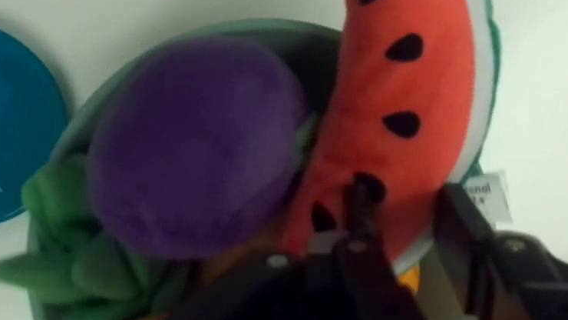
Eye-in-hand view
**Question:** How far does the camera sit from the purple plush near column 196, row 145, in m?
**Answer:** ~0.154 metres

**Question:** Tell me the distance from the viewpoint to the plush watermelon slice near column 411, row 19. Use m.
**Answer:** ~0.144 metres

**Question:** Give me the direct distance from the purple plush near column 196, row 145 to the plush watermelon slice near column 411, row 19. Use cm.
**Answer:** ~6.6 centimetres

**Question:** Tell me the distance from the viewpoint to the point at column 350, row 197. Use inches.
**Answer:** ~6.2 inches

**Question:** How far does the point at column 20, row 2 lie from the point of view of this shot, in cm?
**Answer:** ~27.0 centimetres

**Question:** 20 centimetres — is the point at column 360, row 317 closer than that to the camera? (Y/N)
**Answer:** Y

